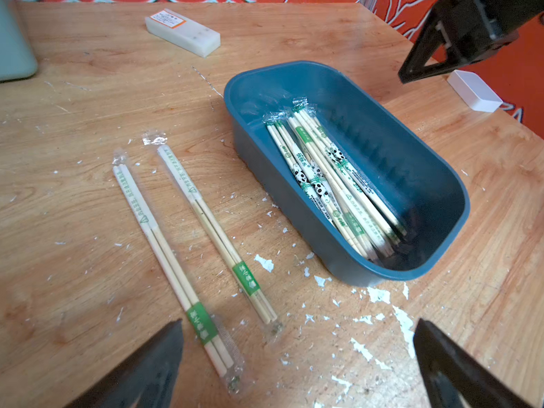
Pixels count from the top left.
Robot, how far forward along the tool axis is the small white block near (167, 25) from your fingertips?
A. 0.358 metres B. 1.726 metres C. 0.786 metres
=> A
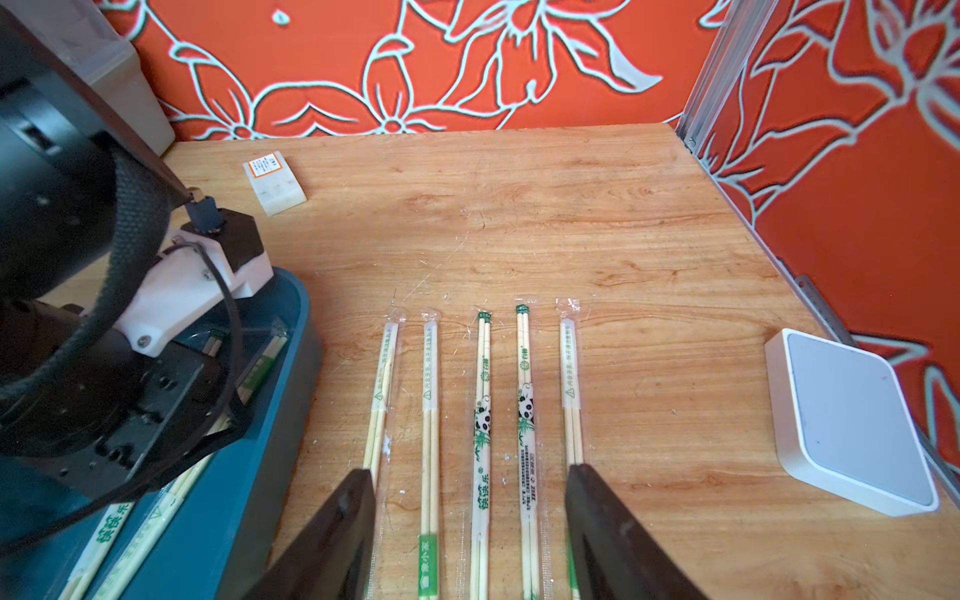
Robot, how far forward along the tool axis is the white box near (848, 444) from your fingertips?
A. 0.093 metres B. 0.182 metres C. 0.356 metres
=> A
